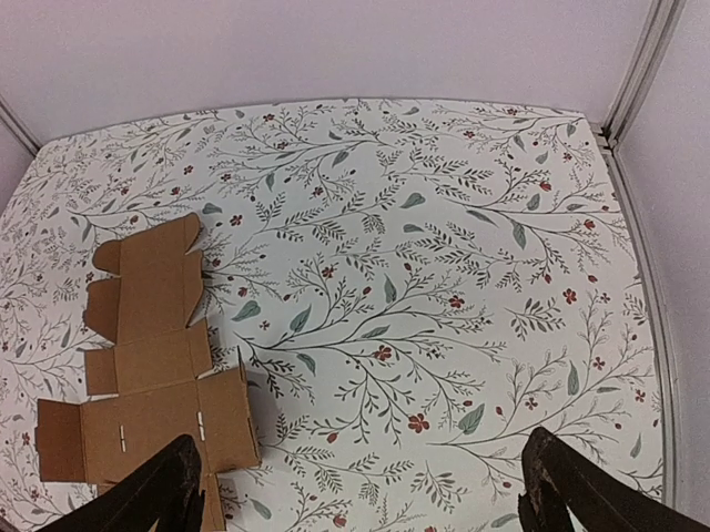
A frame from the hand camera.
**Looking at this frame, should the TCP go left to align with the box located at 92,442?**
yes

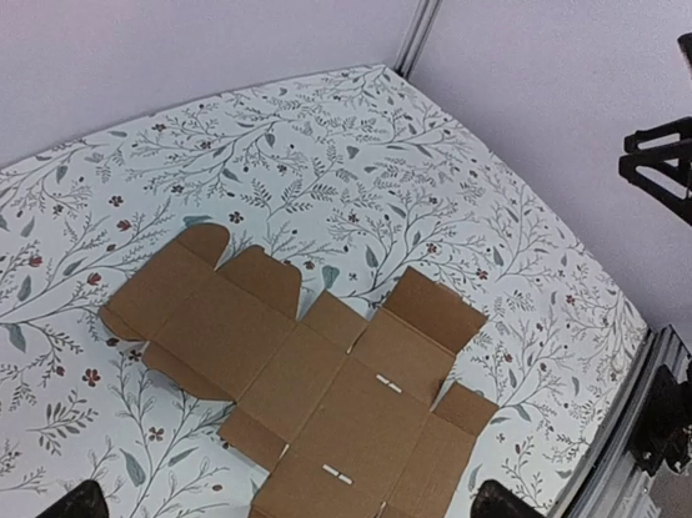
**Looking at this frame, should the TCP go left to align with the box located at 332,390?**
no

